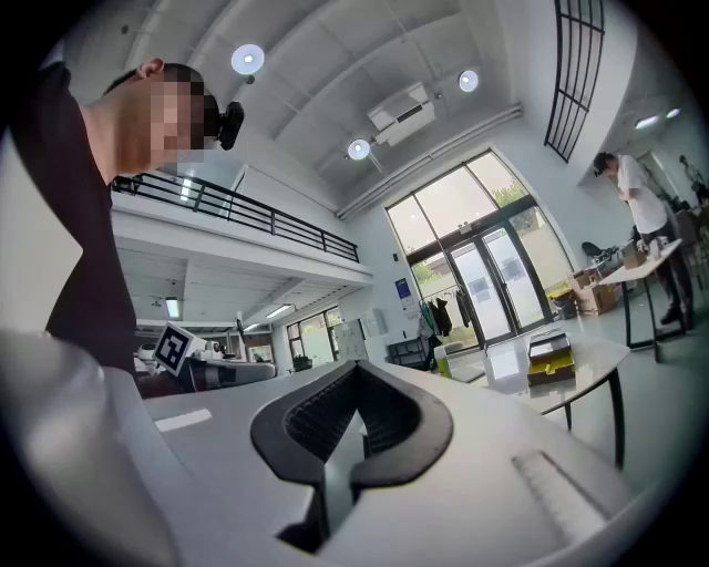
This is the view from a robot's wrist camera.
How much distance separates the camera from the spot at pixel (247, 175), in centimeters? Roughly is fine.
287 cm

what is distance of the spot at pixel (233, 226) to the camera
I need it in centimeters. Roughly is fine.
195 cm

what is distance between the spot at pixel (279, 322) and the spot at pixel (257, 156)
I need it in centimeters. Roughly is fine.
580 cm

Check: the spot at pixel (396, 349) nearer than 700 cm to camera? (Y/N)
Y

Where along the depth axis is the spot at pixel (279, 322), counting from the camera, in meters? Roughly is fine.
6.37 m

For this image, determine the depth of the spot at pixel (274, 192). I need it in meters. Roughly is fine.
3.34 m

